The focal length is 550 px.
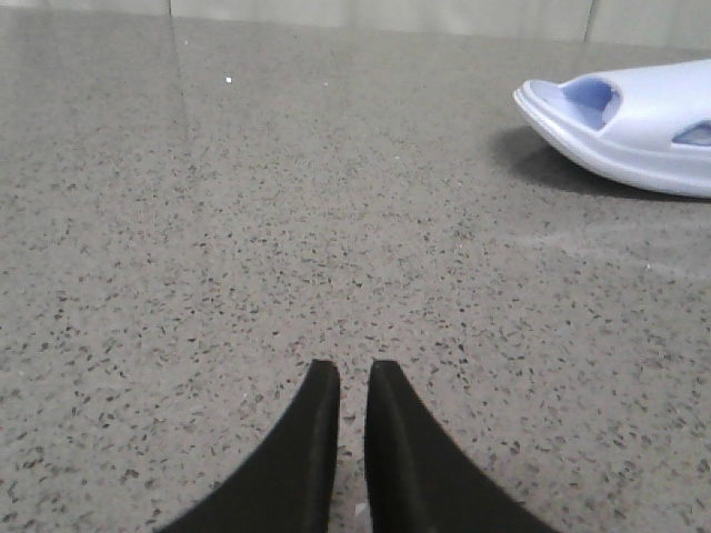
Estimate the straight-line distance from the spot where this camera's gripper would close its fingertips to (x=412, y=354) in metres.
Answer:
0.075

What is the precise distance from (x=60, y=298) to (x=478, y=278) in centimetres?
16.0

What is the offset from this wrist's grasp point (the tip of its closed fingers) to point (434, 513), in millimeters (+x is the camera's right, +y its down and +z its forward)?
(10, -2, -52)

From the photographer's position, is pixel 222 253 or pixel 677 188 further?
pixel 677 188

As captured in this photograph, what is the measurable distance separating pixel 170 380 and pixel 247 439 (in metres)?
0.034

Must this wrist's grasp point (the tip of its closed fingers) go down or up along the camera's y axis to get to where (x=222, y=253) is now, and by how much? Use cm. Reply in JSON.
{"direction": "up", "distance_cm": 2.9}

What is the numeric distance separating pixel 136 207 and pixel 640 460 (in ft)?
0.728

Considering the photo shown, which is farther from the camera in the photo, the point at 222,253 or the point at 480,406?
the point at 222,253

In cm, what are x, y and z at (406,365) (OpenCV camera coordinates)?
(1.7, 4.1, 18.4)

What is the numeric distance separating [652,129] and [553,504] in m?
0.202

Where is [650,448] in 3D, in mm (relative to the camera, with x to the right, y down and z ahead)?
(87, 60, 164)

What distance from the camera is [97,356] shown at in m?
0.178

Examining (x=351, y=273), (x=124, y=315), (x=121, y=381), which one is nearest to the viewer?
(x=121, y=381)

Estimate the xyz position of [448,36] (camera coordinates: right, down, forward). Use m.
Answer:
(0.095, -0.216, 0.571)

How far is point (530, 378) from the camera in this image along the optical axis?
7.23 inches

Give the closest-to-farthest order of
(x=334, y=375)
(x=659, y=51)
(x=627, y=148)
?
1. (x=334, y=375)
2. (x=627, y=148)
3. (x=659, y=51)

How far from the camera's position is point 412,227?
257mm

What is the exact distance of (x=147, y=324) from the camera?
7.55 inches

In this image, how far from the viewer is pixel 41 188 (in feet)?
0.863

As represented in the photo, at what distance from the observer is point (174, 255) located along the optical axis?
22.5 cm

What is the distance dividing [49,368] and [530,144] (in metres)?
0.287

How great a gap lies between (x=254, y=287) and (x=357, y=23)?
446mm

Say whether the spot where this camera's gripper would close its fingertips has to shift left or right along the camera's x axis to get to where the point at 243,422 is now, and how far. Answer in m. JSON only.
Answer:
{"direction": "left", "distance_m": 0.033}

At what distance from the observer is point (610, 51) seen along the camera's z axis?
56.5 cm

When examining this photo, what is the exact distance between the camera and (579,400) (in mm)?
177

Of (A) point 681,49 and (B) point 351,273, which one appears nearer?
(B) point 351,273

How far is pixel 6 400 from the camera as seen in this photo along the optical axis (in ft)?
0.532
